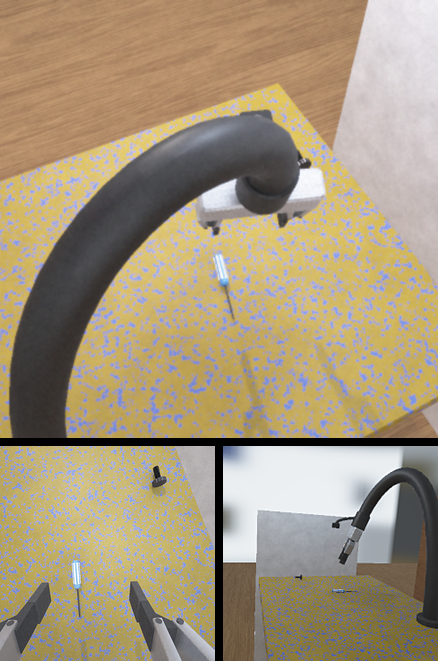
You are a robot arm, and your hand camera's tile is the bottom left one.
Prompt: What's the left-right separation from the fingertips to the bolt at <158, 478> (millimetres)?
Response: 134 millimetres right

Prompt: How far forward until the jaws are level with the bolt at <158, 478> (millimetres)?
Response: 178 millimetres

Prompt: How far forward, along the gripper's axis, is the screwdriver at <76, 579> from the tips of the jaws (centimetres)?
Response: 11.5 centimetres

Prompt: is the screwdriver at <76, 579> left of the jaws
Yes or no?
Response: yes

